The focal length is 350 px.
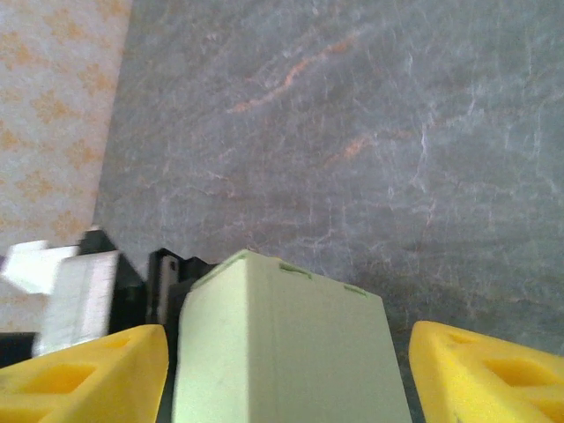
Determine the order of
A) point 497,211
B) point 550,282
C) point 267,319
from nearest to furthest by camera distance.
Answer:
point 267,319
point 550,282
point 497,211

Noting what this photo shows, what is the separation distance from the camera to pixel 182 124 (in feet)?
1.576

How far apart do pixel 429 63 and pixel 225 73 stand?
0.835ft

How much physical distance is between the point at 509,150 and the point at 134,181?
20.53 inches

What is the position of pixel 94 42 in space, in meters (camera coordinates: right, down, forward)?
(-0.354, -0.308, 0.633)

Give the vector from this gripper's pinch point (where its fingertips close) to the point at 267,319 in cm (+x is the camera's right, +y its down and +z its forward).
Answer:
(-0.7, 0.6, 3.6)

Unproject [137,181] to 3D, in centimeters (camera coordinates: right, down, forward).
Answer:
(-24.0, -4.5, 55.6)

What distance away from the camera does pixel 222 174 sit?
0.411 meters

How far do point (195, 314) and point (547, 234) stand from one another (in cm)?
20.4

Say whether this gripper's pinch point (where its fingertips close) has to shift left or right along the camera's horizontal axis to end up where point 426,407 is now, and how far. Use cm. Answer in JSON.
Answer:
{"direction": "right", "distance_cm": 3.5}

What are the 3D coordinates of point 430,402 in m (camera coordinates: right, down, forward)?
(0.035, 0.047, 0.082)

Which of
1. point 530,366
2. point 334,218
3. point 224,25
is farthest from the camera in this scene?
point 224,25

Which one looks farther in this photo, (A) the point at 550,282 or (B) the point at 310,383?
(A) the point at 550,282

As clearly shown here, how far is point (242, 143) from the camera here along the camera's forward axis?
391mm

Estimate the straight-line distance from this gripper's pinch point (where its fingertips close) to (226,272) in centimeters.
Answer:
5.6

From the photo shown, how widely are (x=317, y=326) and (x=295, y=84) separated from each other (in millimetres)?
265

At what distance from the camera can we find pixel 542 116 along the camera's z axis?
20.9 centimetres

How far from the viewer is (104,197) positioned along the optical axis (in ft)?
2.102

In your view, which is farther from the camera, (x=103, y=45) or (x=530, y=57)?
(x=103, y=45)

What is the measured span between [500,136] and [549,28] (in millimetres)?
69

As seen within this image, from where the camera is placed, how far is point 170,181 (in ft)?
1.596

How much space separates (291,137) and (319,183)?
0.061m

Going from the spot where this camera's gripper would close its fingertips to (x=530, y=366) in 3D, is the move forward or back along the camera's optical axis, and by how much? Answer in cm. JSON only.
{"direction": "back", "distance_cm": 2.4}

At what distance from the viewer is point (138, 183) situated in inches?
21.76

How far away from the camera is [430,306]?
24.2 cm

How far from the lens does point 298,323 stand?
0.140m

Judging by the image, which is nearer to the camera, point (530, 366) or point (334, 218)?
point (530, 366)
